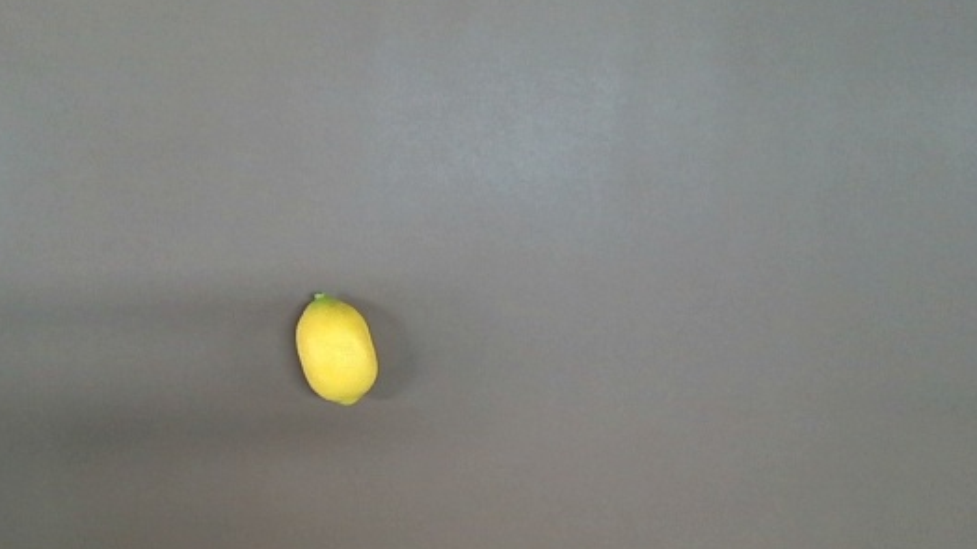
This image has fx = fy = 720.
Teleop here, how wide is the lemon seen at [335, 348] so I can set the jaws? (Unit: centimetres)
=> 6.0 centimetres.
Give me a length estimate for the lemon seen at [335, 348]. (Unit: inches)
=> 3.6 inches.
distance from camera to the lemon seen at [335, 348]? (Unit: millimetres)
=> 567 millimetres.
